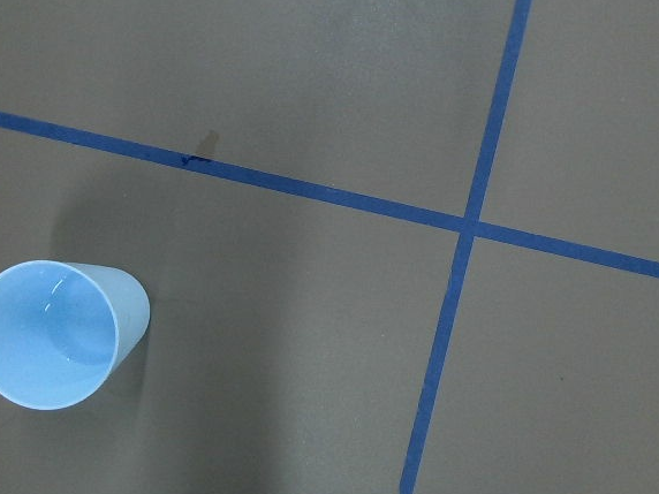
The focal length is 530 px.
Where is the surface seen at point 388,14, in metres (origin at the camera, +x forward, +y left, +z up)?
(0.346, -0.039, 0.152)

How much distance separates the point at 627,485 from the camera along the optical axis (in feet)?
1.192

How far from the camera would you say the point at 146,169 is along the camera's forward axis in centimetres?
34.7

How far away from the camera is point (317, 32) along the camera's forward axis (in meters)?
0.346

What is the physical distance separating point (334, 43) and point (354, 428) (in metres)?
0.256

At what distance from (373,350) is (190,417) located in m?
0.131

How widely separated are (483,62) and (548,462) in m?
0.270

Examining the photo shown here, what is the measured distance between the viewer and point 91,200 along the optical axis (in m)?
0.347

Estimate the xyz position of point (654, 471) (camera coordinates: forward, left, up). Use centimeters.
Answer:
(36.3, -21.9, -15.1)

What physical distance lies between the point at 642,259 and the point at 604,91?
114 mm

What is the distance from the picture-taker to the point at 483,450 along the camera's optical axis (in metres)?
0.360

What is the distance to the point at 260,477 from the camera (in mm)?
358

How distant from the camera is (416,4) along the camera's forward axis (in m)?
0.346

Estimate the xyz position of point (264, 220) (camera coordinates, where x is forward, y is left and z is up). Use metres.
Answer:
(0.350, 0.043, 0.018)

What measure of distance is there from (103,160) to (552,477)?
1.204ft

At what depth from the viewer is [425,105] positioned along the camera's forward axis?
0.349 m

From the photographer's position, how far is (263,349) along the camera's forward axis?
354mm

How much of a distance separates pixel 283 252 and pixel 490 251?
0.137 metres
